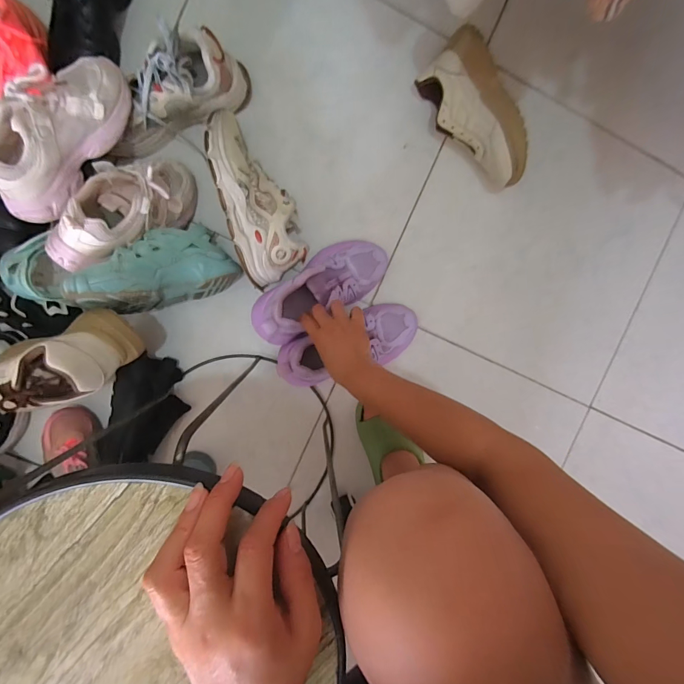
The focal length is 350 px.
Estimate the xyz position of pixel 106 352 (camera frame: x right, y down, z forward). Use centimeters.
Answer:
(-30.6, 1.4, 45.5)

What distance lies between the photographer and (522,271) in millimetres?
661

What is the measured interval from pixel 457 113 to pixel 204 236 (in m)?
0.451

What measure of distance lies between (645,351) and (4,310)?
1.126 meters

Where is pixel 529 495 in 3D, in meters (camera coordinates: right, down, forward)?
(0.152, 0.124, 0.283)

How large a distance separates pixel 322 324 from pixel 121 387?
331 millimetres

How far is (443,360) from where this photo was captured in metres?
0.654

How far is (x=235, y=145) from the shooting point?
1.684 ft

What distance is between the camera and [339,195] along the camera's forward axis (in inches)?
25.28

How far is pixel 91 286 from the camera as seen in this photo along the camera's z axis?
0.432m

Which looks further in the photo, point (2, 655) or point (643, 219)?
point (643, 219)

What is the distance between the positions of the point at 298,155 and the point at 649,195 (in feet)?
2.224

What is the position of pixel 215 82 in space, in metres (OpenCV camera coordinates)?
(-0.188, -0.385, 0.520)

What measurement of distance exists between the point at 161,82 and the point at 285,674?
66.6 centimetres

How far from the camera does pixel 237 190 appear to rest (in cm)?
52.1

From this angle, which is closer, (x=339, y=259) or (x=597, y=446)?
(x=339, y=259)

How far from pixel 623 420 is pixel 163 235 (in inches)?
35.48

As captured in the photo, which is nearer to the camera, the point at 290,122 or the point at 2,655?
the point at 2,655

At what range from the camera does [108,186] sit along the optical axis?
481 millimetres

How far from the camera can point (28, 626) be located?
0.223 metres

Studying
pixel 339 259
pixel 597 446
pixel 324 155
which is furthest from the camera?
pixel 597 446

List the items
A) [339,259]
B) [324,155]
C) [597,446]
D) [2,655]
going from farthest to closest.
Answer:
1. [597,446]
2. [324,155]
3. [339,259]
4. [2,655]

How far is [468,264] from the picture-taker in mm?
657
